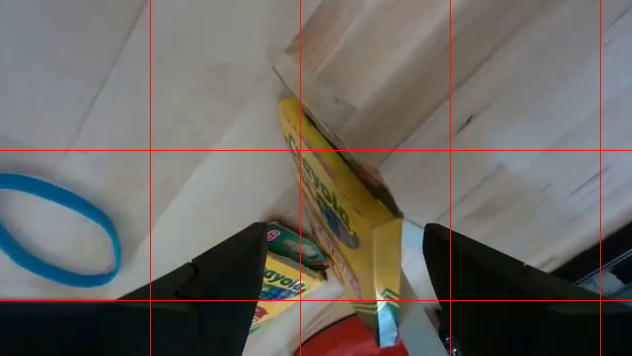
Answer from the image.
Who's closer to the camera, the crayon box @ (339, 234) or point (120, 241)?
the crayon box @ (339, 234)

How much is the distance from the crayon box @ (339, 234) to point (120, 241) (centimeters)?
11.1cm

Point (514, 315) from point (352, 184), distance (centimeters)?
5.2cm

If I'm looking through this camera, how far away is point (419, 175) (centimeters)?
19.0cm

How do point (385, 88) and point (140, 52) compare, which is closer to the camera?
point (140, 52)

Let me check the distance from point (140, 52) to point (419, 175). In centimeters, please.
15.0cm

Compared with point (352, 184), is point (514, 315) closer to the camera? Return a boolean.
true

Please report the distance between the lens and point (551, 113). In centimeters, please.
18.7cm

